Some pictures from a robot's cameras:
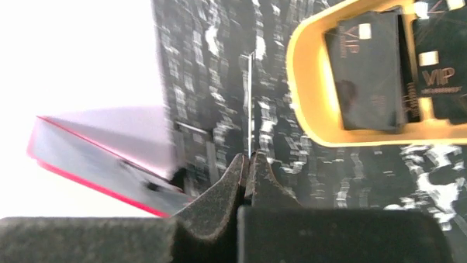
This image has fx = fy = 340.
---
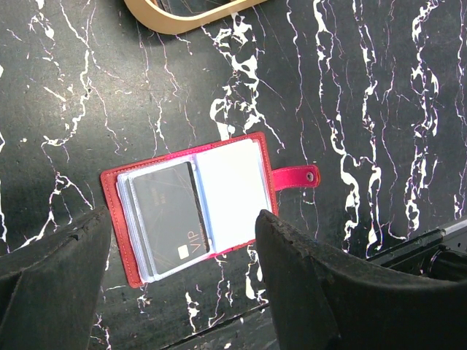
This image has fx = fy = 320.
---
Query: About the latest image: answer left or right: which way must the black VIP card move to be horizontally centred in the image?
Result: Right.
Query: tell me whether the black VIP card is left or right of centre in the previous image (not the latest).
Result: Right.
